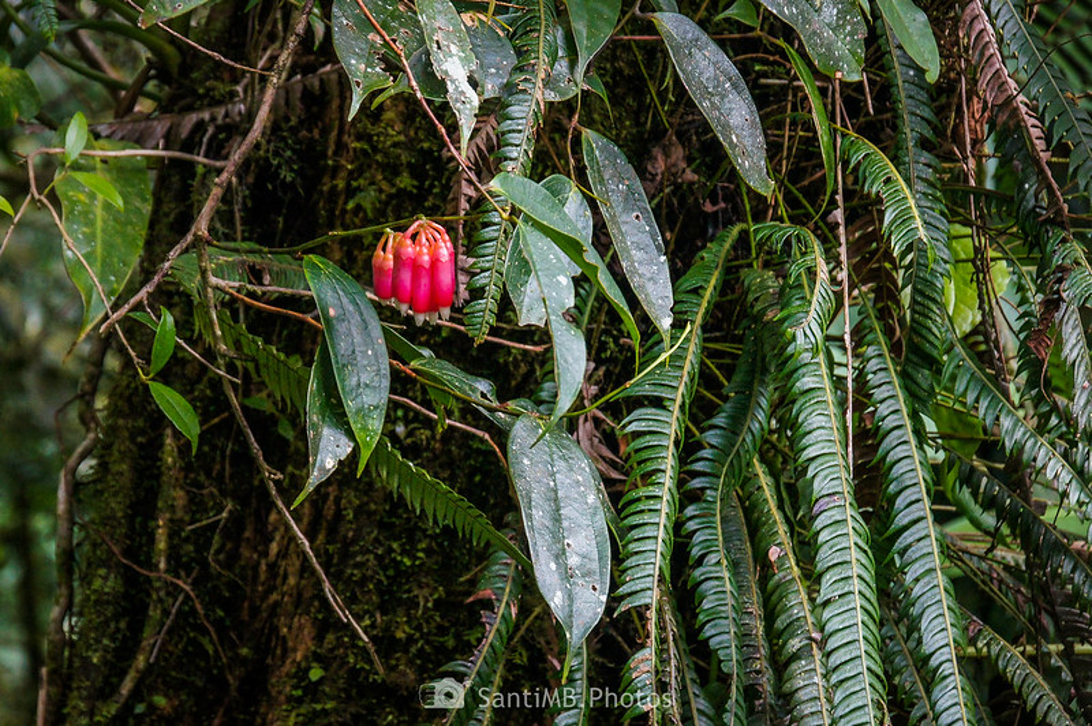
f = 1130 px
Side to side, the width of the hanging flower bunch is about 4.1 centimeters.
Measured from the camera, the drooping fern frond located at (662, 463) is 51.5 centimeters away.
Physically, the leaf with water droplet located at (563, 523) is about 8.7 centimeters in length.
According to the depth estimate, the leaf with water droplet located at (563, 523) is 44.0 centimeters from the camera.
